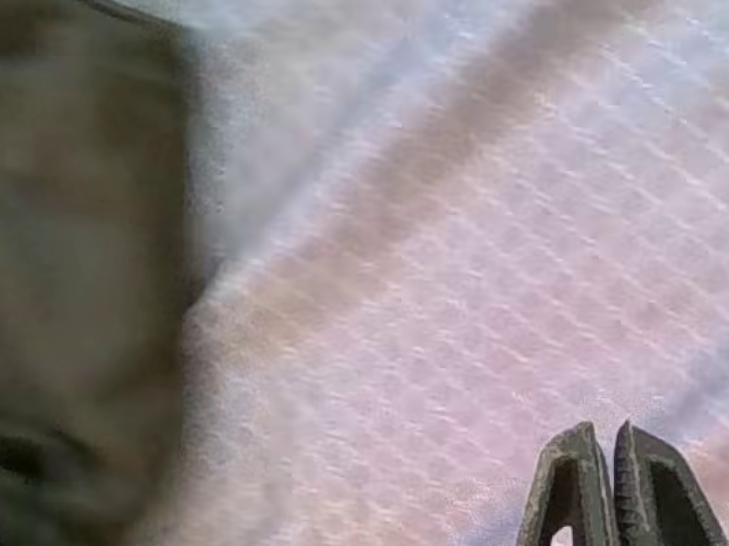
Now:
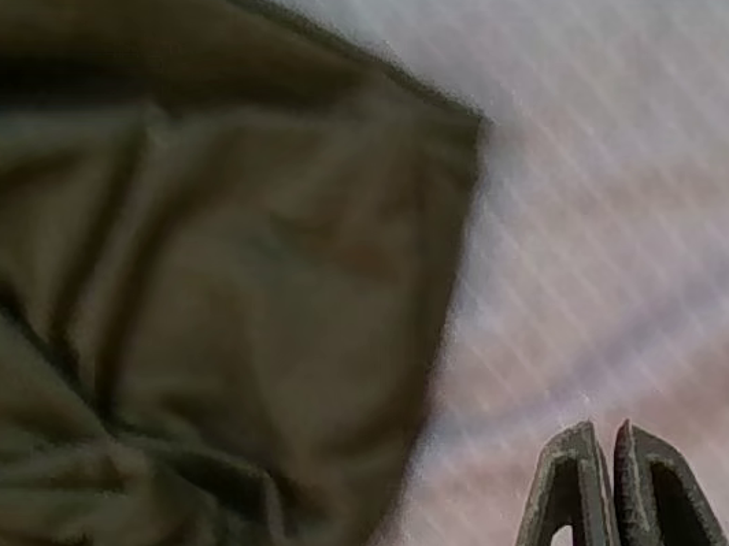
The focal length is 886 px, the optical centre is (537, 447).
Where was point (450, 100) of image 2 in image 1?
[141, 12]
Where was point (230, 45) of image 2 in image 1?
out of view
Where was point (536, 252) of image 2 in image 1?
[267, 157]
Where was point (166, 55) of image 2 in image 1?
out of view
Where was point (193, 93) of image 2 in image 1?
out of view
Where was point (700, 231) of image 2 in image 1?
[417, 100]
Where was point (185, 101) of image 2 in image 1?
out of view
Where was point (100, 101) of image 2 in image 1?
out of view
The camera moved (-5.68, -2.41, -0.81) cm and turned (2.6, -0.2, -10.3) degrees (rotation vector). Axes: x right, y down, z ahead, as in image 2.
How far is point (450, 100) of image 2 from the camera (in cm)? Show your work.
Match in image 1: (141, 12)
Lens distortion: small
With the camera's turn undone = (141, 12) rotated by (-2.6, 0.2, 10.3) degrees = (232, 0)
Parallax in x = 232 − 450 = -218 px
Pixels from centre = 232 − 537 = -305 px
Depth = (focal length × move right − pixels from centre × move ahead) / parallax = (886 × (-5.68) − (-305) × (-0.81)) / (-218) = (-5032.48 − 247.05) / (-218) = -5279.53 / (-218) = 24.2 cm
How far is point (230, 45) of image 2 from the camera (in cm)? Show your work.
Match in image 1: out of view, so can't triangulate
Depth by eye ≈ 25.7 cm
